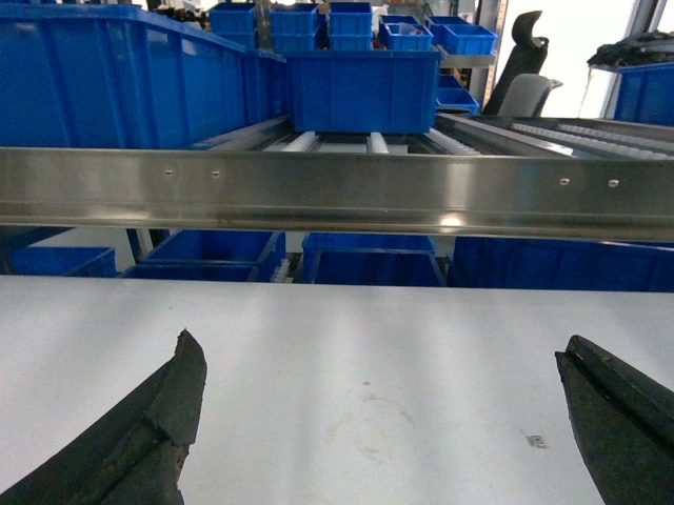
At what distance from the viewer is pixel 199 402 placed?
97 mm

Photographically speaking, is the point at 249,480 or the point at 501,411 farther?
the point at 501,411

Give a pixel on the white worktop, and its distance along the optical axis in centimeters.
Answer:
[369,346], 47.9 centimeters

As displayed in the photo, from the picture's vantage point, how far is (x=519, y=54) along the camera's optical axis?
194.1 cm

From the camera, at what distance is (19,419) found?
392 millimetres

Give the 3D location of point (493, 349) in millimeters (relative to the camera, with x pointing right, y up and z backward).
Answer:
(166, -99, -479)

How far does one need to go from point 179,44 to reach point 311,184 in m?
0.276

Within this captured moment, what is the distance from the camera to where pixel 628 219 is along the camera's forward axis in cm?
53.0

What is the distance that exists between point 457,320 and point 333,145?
1.805ft

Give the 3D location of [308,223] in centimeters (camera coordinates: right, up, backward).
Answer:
(-4.8, 4.9, -53.6)

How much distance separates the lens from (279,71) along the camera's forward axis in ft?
3.424

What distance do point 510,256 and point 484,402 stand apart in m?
0.512

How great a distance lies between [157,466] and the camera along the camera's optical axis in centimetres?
8.4

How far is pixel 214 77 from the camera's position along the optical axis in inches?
28.37

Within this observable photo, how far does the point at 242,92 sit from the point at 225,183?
1.511ft

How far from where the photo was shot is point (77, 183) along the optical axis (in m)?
0.509

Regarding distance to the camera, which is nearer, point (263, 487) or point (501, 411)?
point (263, 487)

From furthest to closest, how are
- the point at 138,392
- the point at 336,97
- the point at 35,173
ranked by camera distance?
the point at 336,97 > the point at 35,173 > the point at 138,392
